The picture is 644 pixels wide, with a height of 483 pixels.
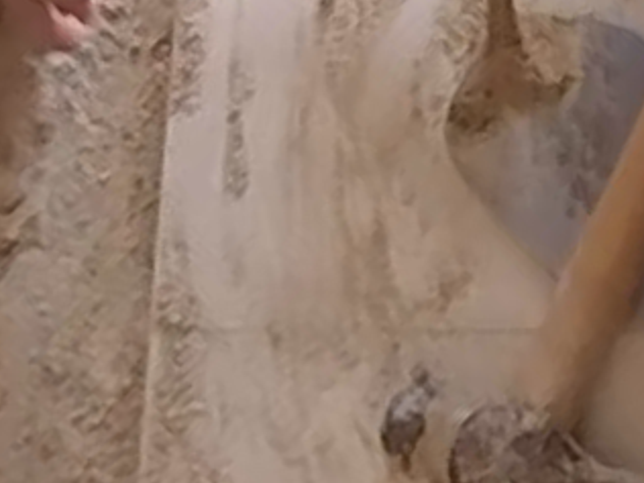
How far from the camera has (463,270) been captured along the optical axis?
560mm

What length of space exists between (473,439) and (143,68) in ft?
0.758

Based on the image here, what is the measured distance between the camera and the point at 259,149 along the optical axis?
23.01 inches

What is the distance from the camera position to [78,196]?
62.3cm

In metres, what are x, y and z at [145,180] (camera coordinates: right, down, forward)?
(-0.073, -0.027, 0.625)

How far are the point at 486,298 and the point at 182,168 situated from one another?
0.132m

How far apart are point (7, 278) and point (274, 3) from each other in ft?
0.495

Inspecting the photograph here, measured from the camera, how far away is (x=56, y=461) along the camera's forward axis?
1.942ft

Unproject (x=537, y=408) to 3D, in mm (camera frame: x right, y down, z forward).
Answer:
(76, 60, 513)

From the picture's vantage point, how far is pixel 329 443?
55.0 cm

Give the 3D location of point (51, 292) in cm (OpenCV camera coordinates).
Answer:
(-10.8, 2.0, 61.0)

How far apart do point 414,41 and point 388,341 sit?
0.125 m

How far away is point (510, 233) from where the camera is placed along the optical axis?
0.560 meters

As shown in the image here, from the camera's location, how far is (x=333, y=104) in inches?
22.99

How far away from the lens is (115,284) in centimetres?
61.3

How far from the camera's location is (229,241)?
22.63 inches
